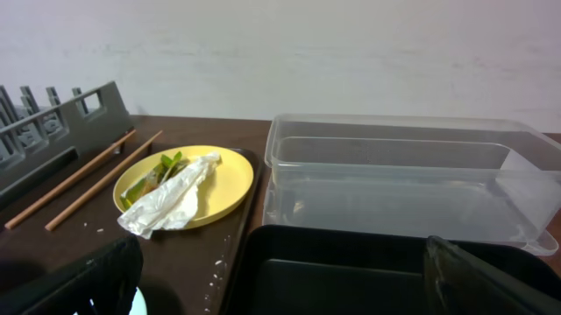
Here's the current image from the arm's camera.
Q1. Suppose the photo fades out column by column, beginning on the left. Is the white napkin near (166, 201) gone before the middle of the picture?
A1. yes

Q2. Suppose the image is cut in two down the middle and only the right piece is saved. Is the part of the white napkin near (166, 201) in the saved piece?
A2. no

